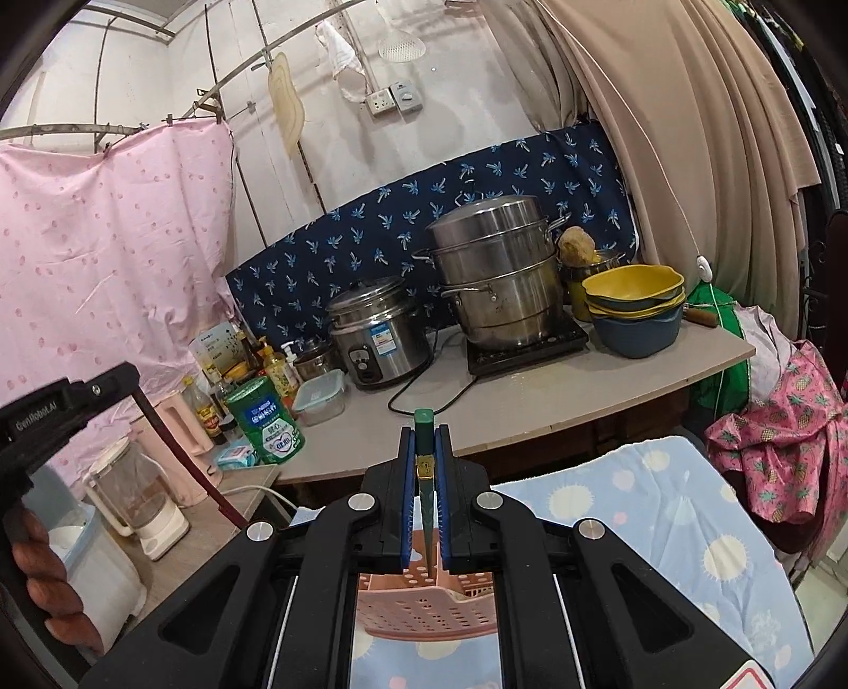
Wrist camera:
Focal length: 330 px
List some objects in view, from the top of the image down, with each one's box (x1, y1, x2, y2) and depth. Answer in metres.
- stainless steel steamer pot: [428, 196, 545, 249]; 0.615 m
- stainless steel steamer pot: [412, 220, 555, 286]; 0.620 m
- stainless steel steamer pot: [441, 254, 563, 350]; 0.665 m
- yellow plastic basin: [583, 264, 684, 312]; 0.656 m
- silver rice cooker: [327, 277, 430, 390]; 0.810 m
- blue plastic basin: [593, 304, 683, 358]; 0.542 m
- sauce bottle: [233, 324, 262, 371]; 1.030 m
- clear plastic container: [292, 369, 345, 426]; 0.798 m
- green milk powder bag: [225, 376, 305, 464]; 0.642 m
- sauce bottle: [182, 376, 227, 445]; 0.884 m
- pink plastic basket: [357, 530, 497, 641]; 0.221 m

